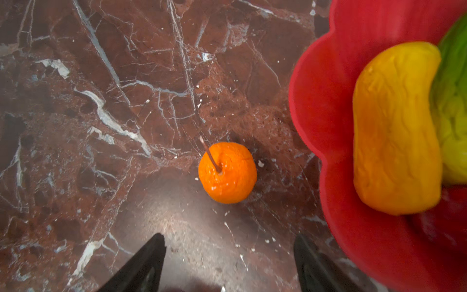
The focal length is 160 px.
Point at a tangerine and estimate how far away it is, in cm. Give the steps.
Position in the image: (229, 186)
Edge pixels: (198, 173), (256, 173)
Apparent span = 256 − 198 = 58 px
Physical span ≈ 4.7 cm
Distance = focal length × physical span ÷ apparent span = 160 × 4.7 ÷ 58 = 13.0 cm
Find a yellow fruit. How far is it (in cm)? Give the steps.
Position in the image: (398, 165)
Edge pixels: (396, 45), (398, 214)
Apparent span = √((398 − 396)² + (214 − 45)²) = 169 px
Physical span ≈ 11.4 cm
Distance = focal length × physical span ÷ apparent span = 160 × 11.4 ÷ 169 = 10.8 cm
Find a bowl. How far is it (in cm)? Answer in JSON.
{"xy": [398, 258], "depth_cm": 10.3}
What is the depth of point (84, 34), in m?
0.206
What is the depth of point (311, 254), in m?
0.075
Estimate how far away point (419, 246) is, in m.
0.114
